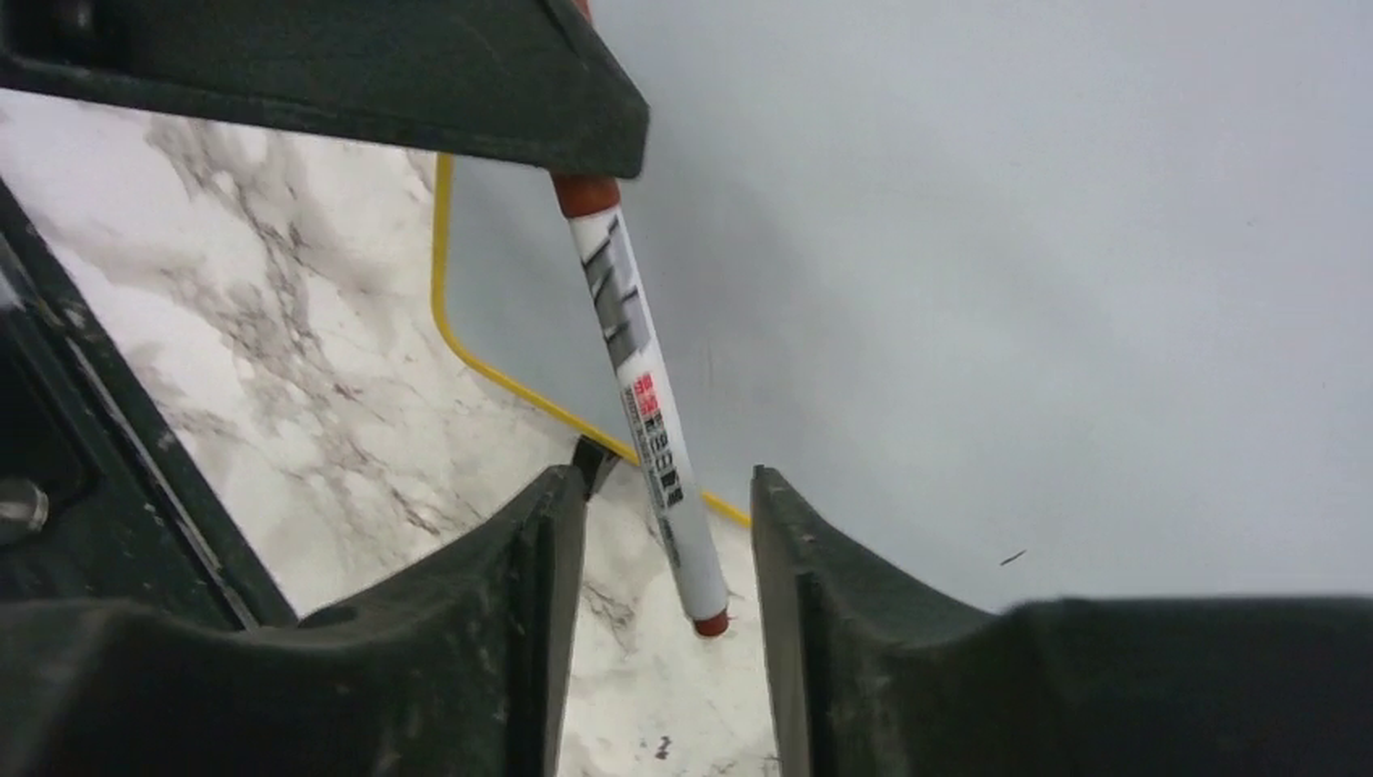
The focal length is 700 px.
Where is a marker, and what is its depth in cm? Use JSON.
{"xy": [588, 195], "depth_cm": 12.0}
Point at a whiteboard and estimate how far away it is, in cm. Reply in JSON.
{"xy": [998, 211], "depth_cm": 18.1}
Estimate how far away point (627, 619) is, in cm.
31.0
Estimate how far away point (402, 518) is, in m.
0.322
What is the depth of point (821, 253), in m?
0.204
